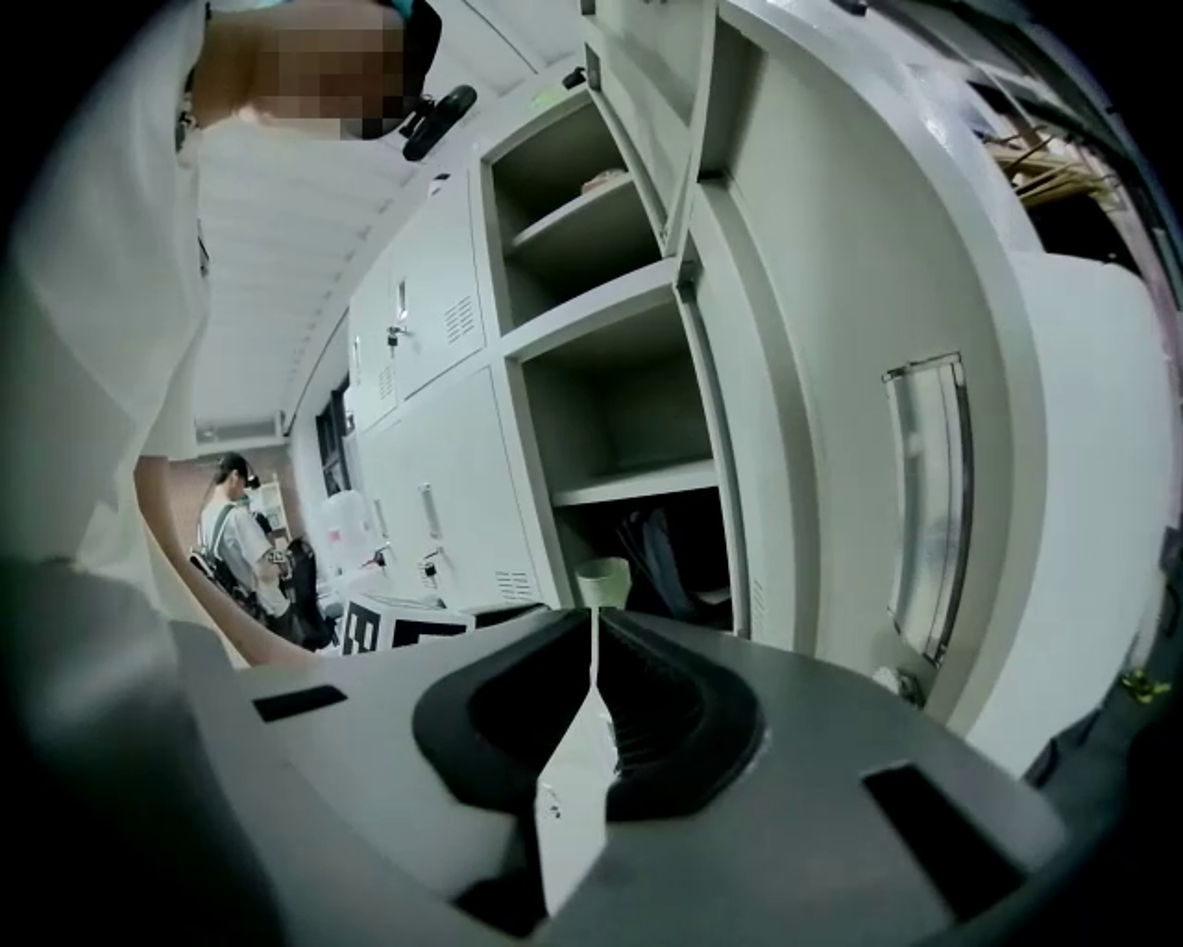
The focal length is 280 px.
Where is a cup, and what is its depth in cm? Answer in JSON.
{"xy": [601, 583], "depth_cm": 36.6}
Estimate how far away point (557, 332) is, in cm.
32.8
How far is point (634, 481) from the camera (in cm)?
37.3
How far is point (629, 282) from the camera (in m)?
0.274
